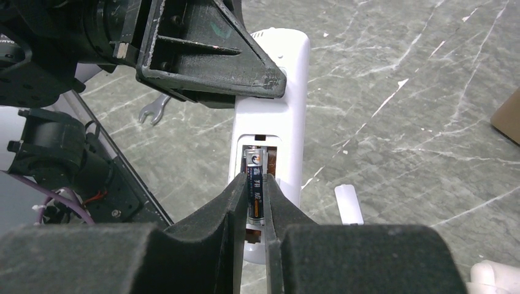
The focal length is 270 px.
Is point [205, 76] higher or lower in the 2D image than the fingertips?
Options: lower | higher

higher

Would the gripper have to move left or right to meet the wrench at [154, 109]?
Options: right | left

left

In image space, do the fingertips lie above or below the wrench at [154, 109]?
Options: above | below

below

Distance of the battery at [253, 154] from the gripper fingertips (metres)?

0.014 m.

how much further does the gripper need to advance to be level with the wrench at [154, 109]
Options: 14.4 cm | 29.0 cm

29.0 cm

